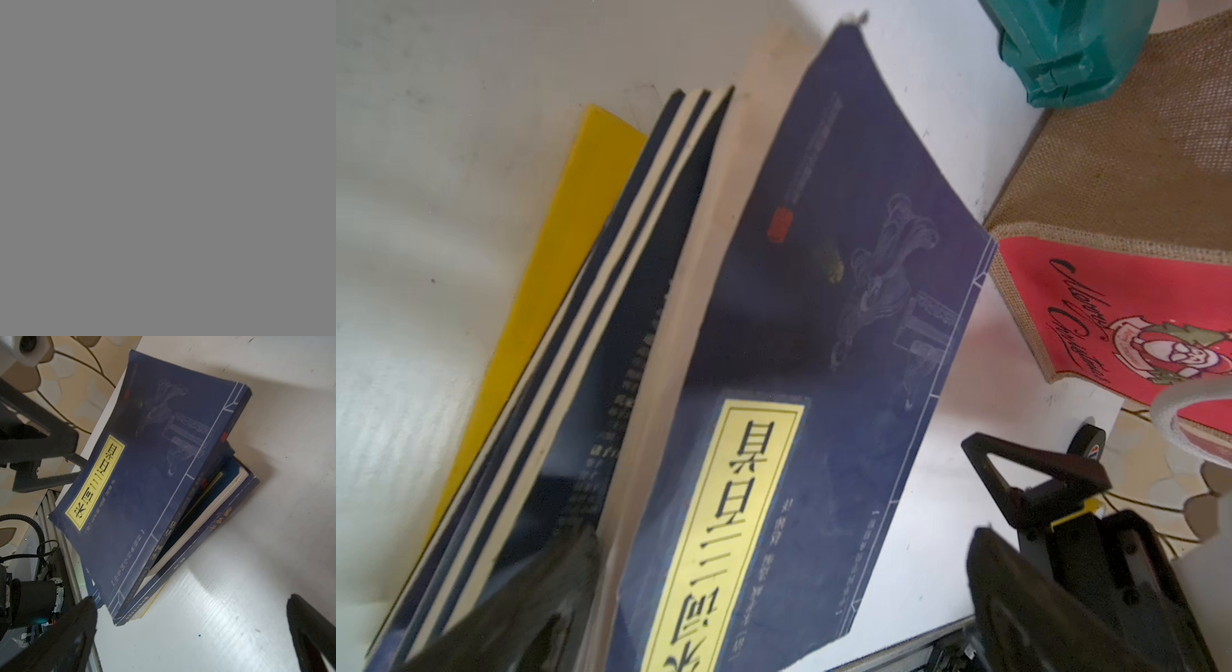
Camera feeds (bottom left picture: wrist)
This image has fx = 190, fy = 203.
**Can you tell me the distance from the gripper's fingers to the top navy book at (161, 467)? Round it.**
10 centimetres

